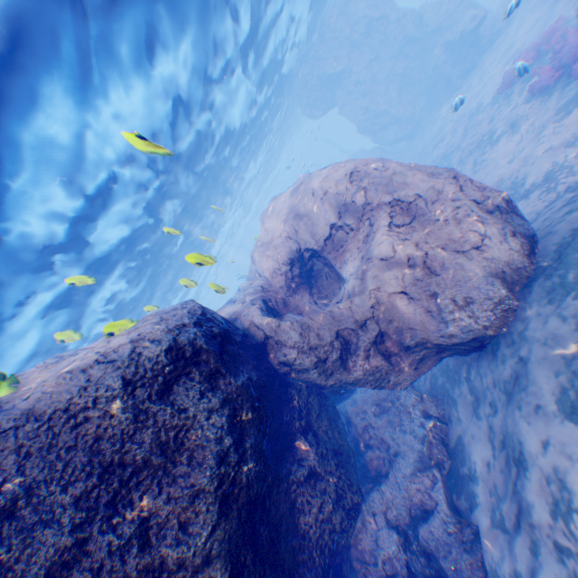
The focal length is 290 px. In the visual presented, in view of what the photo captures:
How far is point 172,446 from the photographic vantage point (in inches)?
136

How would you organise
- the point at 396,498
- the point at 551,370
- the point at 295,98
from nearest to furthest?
the point at 551,370 < the point at 396,498 < the point at 295,98

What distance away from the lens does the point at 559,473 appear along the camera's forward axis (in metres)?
3.55

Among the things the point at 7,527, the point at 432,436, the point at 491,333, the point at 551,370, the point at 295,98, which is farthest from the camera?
the point at 295,98

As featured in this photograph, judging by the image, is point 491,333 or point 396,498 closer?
point 491,333

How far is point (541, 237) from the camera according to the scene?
225 inches

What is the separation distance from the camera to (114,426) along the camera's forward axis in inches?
130

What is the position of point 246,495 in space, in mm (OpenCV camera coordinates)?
(-548, 2635, 3689)

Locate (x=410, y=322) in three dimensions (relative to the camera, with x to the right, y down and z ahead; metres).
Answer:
(2.49, 0.69, 5.92)

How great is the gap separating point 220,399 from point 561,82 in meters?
15.6

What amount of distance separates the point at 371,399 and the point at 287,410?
3.47 meters

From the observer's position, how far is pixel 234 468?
3.68 meters

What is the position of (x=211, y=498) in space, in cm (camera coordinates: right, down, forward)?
(-90, 244, 335)

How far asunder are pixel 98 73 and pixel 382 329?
10.4 meters

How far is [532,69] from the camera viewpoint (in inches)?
500

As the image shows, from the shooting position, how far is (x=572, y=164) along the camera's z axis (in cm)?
799

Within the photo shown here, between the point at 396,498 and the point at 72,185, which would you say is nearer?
the point at 396,498

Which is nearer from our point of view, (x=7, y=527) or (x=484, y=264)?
(x=7, y=527)

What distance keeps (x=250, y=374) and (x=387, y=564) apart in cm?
448

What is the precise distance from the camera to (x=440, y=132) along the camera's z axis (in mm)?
21172

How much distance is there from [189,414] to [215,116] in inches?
682

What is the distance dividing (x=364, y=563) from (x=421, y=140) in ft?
93.1

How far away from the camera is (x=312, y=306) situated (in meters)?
7.80
